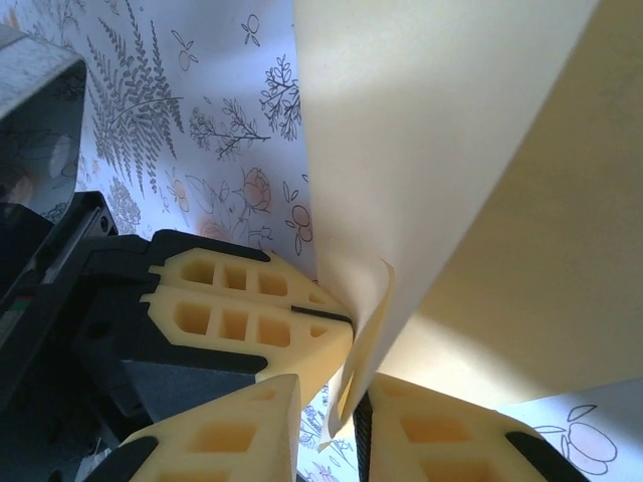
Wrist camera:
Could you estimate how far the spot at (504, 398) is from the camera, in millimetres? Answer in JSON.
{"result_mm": 100}
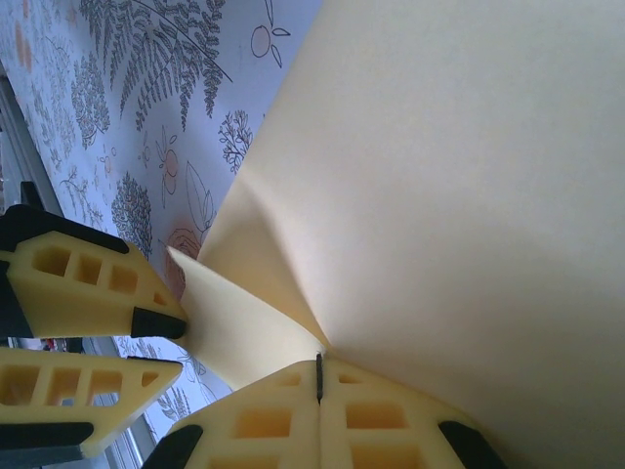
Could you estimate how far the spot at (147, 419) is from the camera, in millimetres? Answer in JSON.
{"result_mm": 209}
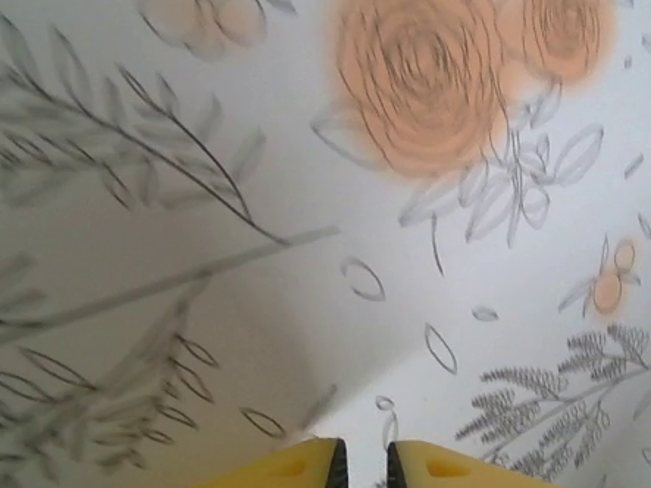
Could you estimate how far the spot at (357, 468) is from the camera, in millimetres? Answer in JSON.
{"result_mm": 108}
